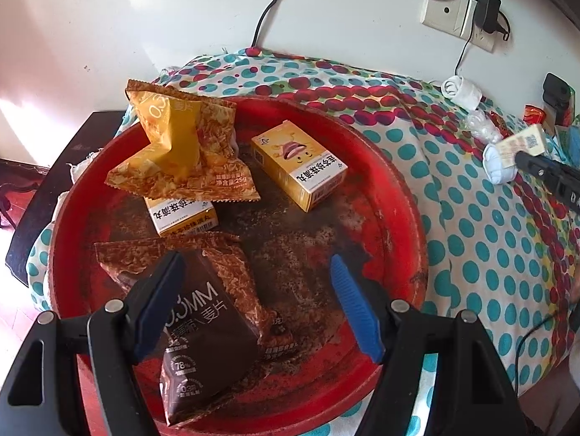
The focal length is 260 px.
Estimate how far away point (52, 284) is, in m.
0.148
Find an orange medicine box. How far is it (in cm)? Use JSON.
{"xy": [292, 158], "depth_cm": 23.5}
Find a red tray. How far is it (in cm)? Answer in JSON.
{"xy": [371, 216], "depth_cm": 22.8}
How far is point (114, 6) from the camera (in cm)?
37.7
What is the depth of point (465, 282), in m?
0.175
